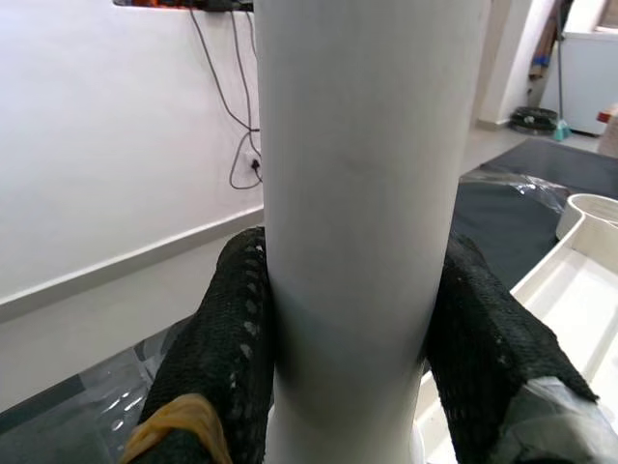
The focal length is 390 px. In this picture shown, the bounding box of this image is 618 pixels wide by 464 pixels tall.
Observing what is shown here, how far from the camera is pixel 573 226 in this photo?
354 millimetres

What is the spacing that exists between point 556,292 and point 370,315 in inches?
11.47

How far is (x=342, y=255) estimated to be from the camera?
6.3 cm

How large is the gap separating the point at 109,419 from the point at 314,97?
197mm

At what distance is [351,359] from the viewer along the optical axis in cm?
7.1

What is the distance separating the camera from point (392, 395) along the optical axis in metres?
0.078

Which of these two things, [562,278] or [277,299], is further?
[562,278]

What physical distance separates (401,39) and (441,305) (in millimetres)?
48

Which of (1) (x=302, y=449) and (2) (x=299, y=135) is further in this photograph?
(1) (x=302, y=449)

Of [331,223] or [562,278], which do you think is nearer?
[331,223]

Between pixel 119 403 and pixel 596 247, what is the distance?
14.60 inches

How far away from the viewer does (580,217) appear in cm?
34.9

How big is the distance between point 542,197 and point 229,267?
452 mm

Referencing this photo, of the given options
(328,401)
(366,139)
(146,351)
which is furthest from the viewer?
(146,351)

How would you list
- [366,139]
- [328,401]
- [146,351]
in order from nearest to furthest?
[366,139]
[328,401]
[146,351]

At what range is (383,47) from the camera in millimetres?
52

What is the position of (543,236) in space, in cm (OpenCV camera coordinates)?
(21.8, 0.6, 36.3)

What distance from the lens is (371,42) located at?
0.052 meters

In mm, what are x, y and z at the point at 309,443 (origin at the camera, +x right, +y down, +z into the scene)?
(0, 46, 85)

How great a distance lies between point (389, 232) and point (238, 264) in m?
0.031

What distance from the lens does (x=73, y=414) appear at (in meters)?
0.189

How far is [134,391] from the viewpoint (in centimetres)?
20.2

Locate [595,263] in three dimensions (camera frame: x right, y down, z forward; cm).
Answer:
(24.0, 2.8, 32.7)
